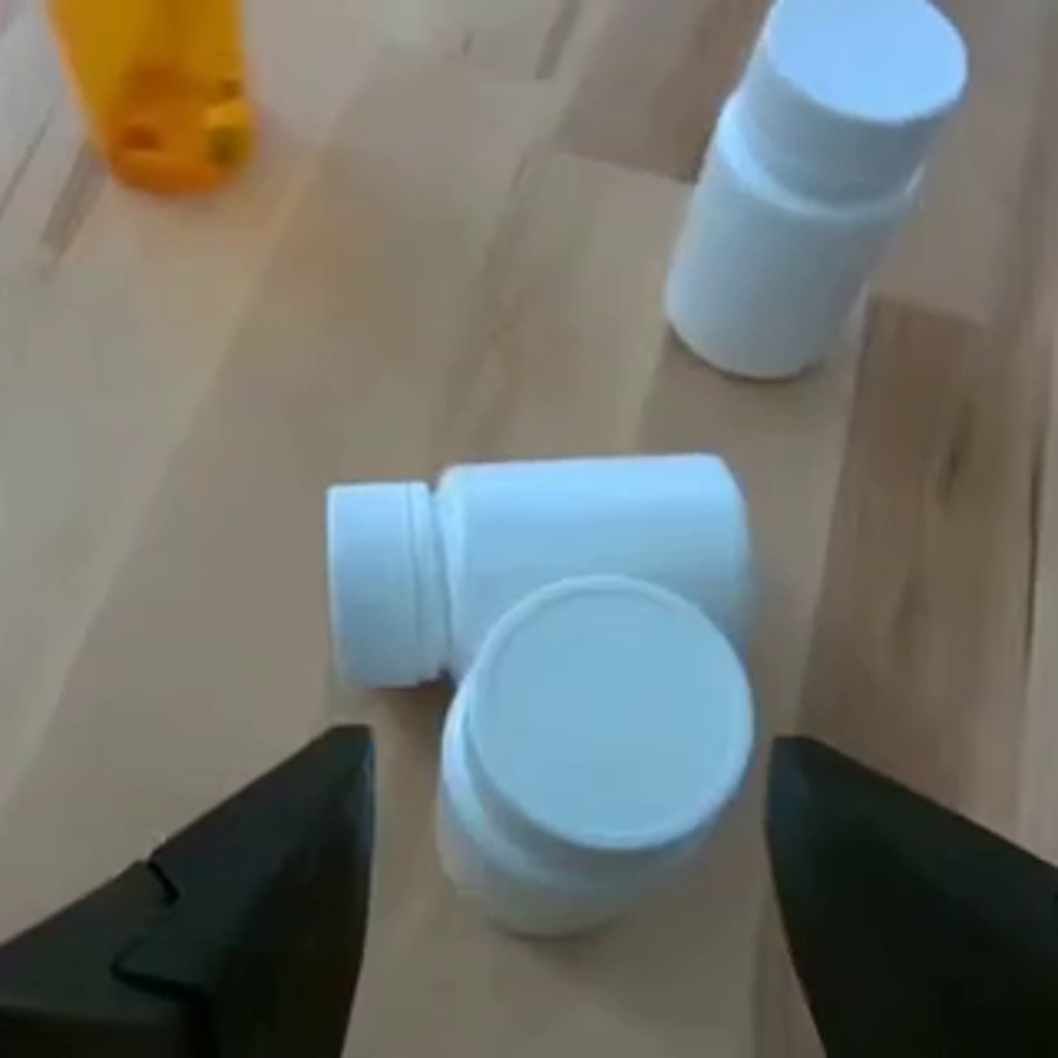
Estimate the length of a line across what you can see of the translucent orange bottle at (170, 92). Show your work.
Real span ≈ 3.6 cm
Endpoints: (82, 103), (246, 83)
Apparent span = √((246 − 82)² + (103 − 83)²) = 165 px
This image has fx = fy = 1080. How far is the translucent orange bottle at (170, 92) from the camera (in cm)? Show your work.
Distance = focal length × real span / apparent span = 1080 × 3.6 / 165 = 23.6 cm
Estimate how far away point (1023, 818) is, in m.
0.201
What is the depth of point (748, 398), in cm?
23.5
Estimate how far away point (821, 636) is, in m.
0.213
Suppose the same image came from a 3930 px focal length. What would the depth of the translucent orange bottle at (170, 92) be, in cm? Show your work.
Distance = focal length × real span / apparent span = 3930 × 3.6 / 165 = 85.7 cm
